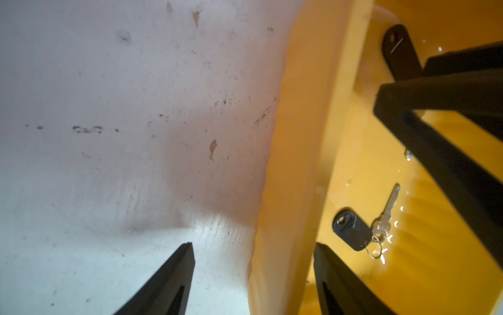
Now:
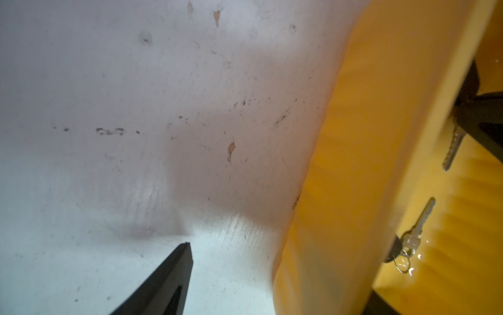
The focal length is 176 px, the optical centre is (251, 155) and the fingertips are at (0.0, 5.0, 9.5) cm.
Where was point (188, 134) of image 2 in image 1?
[169, 132]
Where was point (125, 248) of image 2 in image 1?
[105, 248]
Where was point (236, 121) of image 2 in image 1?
[217, 120]
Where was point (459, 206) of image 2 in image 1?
[421, 190]
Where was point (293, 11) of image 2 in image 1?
[270, 14]
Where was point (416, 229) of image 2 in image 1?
[384, 215]
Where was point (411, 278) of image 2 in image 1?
[384, 263]
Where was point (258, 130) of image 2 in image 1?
[239, 128]
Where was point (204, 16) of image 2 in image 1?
[183, 16]
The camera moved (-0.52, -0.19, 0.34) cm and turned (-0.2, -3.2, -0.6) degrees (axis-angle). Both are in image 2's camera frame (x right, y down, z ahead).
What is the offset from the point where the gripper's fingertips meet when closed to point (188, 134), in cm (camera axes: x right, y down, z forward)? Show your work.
In image 1: (169, 132)
Lens distortion: small
With the camera's turn undone = (169, 132) rotated by (0.2, 3.2, 0.6) degrees = (181, 131)
Parallax in x = 181 − 188 = -7 px, too small to triangulate
Depth by eye ≈ 9.4 cm
Right of the camera = (x − centre x) × depth ÷ focal length = (188 − 251) × 9.4 ÷ 176 = -3.4 cm
Down from the camera = (y − centre y) × depth ÷ focal length = (134 − 155) × 9.4 ÷ 176 = -1.1 cm
From the fingertips = (right, down, depth) − fingertips = (-3.4, -1.1, 9.4) − (0.0, 5.0, 9.5) = (-3.4, -6.1, -0.1) cm
Between the fingers? no
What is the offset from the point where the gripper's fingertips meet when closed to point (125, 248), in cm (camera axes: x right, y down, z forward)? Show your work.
In image 1: (105, 248)
Lens distortion: small
With the camera's turn undone = (105, 248) rotated by (0.2, 3.2, 0.6) degrees = (120, 242)
Parallax in y = 242 − 248 = -6 px, too small to triangulate
Depth by eye ≈ 10.1 cm
Right of the camera ≈ -7.3 cm
Down from the camera ≈ 5.0 cm
From the fingertips = (right, down, depth) − fingertips = (-7.3, 5.0, 10.1) − (0.0, 5.0, 9.5) = (-7.3, 0.0, 0.6) cm
Between the fingers? no
